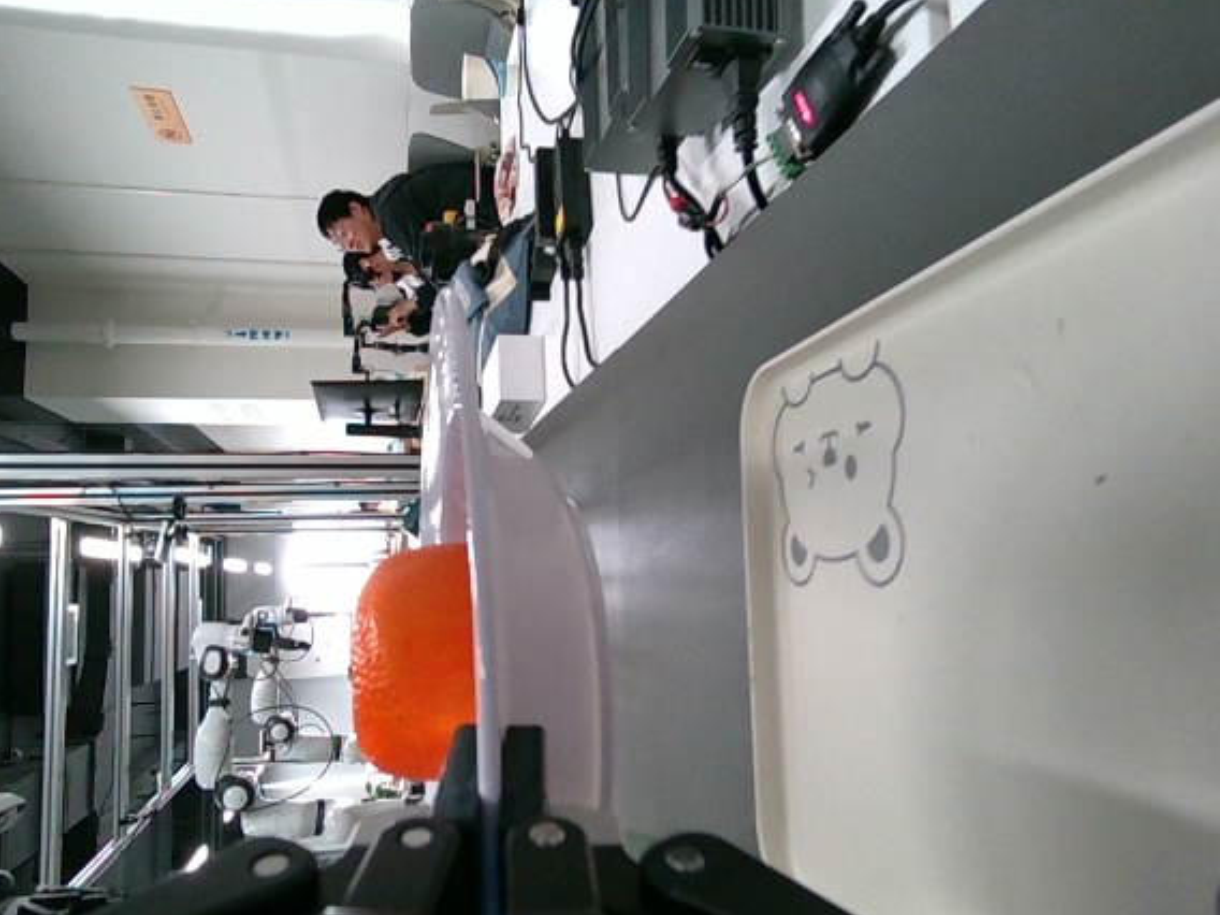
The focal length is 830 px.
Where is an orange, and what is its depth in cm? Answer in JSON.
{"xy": [411, 630], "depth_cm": 20.3}
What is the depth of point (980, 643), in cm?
28.1
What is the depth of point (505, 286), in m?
1.222
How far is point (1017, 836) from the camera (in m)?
0.263
